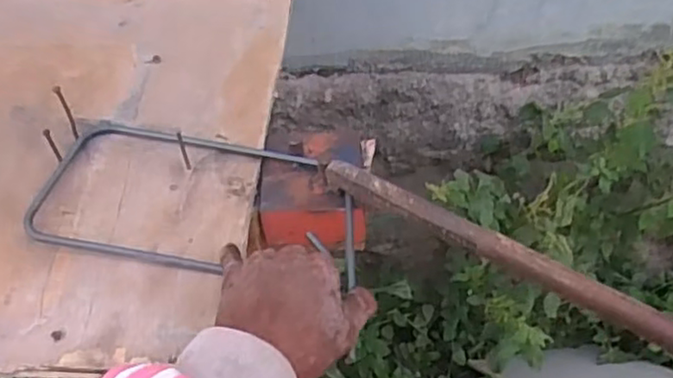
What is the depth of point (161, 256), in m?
0.560
